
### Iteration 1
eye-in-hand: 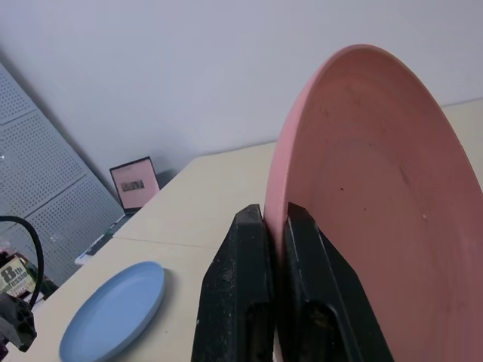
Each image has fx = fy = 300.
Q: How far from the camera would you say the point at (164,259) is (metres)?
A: 0.553
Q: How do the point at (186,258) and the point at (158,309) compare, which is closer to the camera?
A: point at (158,309)
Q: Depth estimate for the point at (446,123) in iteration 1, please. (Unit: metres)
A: 0.182

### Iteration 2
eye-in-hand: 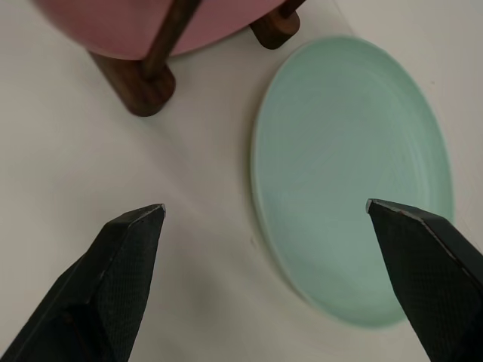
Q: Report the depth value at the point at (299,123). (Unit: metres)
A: 0.196
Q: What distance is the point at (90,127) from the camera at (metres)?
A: 0.142
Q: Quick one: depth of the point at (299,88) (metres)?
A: 0.200
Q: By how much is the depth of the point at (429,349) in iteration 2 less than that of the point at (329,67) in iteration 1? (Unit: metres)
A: 0.049
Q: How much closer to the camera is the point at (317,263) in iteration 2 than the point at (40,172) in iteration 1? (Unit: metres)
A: 1.022
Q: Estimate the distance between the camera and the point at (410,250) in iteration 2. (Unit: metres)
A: 0.077
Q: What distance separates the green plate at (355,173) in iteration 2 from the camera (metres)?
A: 0.220
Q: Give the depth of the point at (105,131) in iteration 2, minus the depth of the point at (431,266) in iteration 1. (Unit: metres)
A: -0.027
